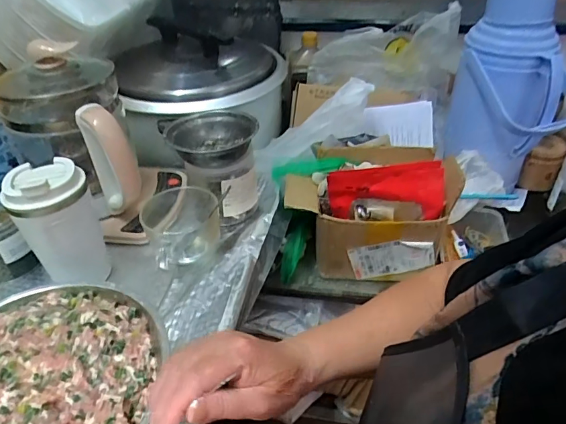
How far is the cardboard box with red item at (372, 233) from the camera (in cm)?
71.8
